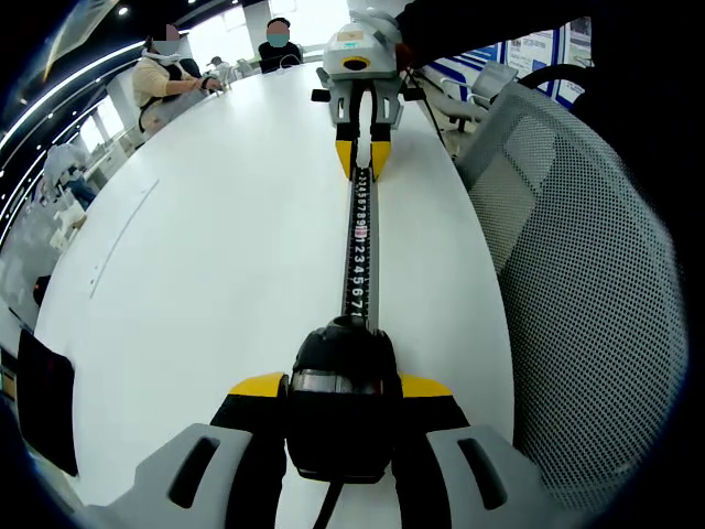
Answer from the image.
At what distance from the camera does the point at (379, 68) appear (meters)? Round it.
From the viewpoint of this photo, the point at (379, 68) is 0.18 m away.
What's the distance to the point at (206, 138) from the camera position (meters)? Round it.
The range from the camera to the point at (206, 138) is 0.46 m.
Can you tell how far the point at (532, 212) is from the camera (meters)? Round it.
The distance from the camera to the point at (532, 212) is 0.17 m.
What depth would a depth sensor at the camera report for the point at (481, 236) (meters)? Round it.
The camera depth at the point at (481, 236) is 0.21 m.
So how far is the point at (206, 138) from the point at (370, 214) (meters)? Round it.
Going straight from the point at (206, 138) to the point at (370, 214) covers 0.53 m.
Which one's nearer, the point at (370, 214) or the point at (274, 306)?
Of the point at (370, 214) and the point at (274, 306), the camera is closer to the point at (274, 306).
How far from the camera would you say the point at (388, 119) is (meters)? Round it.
The range from the camera to the point at (388, 119) is 0.22 m.
